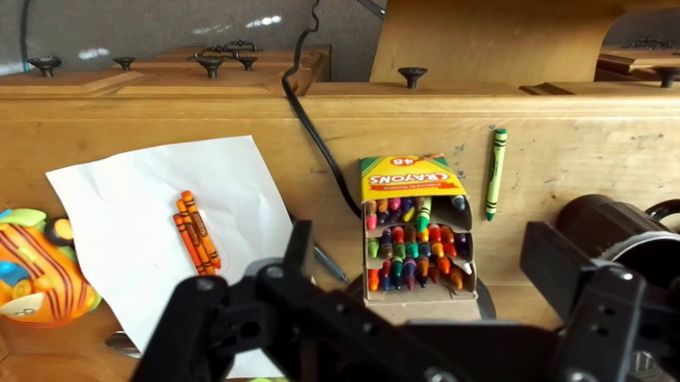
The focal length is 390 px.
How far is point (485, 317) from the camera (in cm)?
35.8
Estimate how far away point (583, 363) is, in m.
0.072
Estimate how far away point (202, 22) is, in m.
1.008
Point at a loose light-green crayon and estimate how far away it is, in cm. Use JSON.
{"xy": [496, 174], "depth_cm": 34.8}
